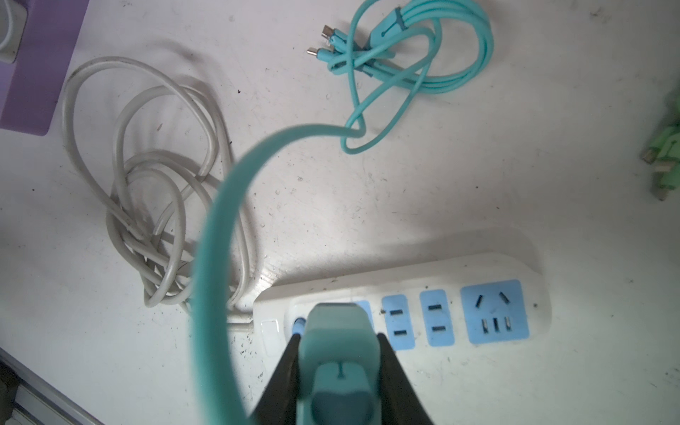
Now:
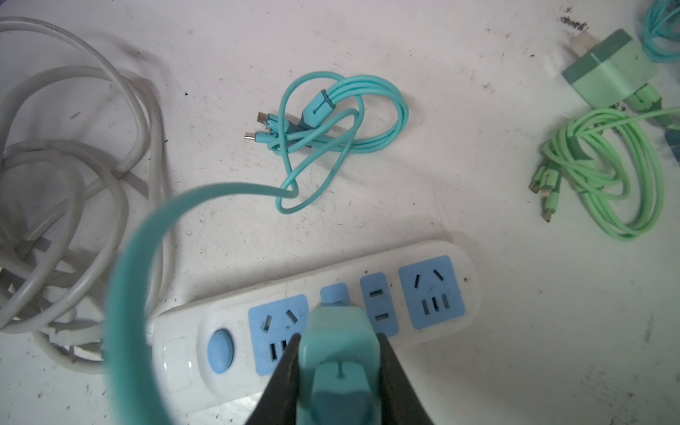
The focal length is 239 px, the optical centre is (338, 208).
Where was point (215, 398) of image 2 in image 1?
hidden
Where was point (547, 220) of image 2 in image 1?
[660, 198]
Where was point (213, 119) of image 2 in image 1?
[266, 115]
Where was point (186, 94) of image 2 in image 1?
[239, 91]
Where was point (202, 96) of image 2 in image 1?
[252, 91]
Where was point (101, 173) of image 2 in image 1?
[188, 179]
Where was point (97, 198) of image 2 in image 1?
[191, 198]
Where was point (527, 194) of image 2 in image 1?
[635, 165]
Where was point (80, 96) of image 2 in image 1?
[159, 108]
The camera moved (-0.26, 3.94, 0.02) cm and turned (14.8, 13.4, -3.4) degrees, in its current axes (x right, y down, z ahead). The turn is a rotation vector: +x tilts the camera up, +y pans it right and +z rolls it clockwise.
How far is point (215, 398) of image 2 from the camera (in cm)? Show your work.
Match in image 1: hidden, so can't triangulate
Depth by eye ≈ 12.5 cm
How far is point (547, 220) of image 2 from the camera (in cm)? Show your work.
Match in image 1: (660, 198)
Lens distortion: small
Without the rotation = (660, 198) rotated by (-14.8, -13.4, 3.4) degrees = (543, 270)
Parallax in y = 270 - 220 = 50 px
Pixels from centre = 270 - 208 = 62 px
Depth = (focal length · move down - pixels from centre · move ahead) / parallax = (239 · 3.94 - 62 · 0.02) / 50 = (941.66 - 1.24) / 50 = 940.42 / 50 = 18.8 cm
